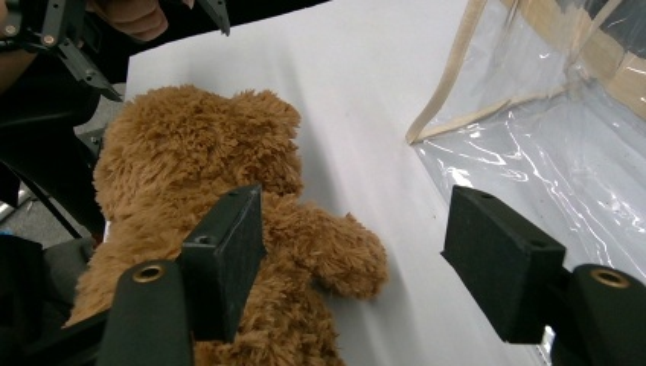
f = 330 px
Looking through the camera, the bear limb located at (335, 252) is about 19 centimeters away.
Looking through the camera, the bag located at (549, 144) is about 30 centimeters away.
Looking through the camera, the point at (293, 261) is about 17 centimeters away.
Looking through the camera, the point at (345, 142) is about 33 centimeters away.
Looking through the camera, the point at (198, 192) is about 17 centimeters away.
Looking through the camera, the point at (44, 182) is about 46 centimeters away.
